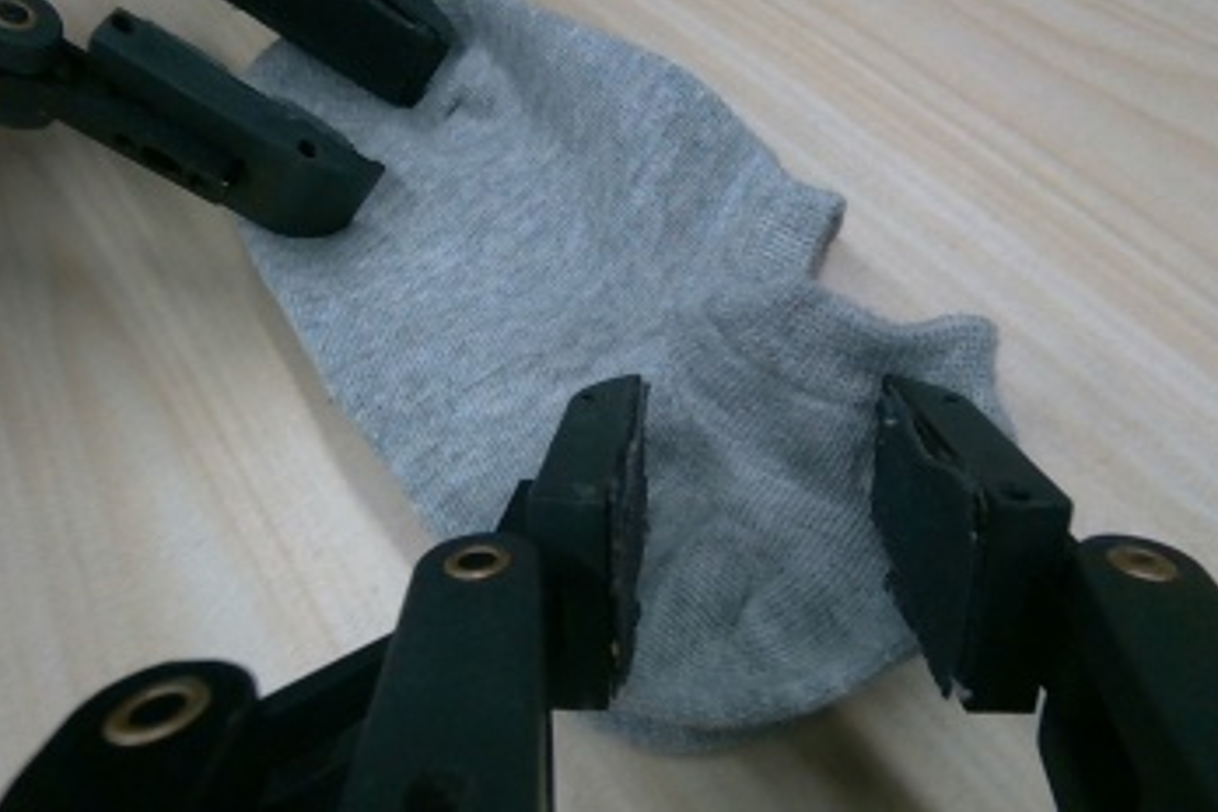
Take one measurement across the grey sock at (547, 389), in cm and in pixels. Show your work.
Physical span ≈ 6.7 cm
Opposite edges: (421, 508), (782, 172)
Span in the image = √((782 − 421)² + (508 − 172)²) = 493 px
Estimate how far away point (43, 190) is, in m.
0.162
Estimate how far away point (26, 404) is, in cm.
13.9
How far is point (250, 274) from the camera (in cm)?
14.7
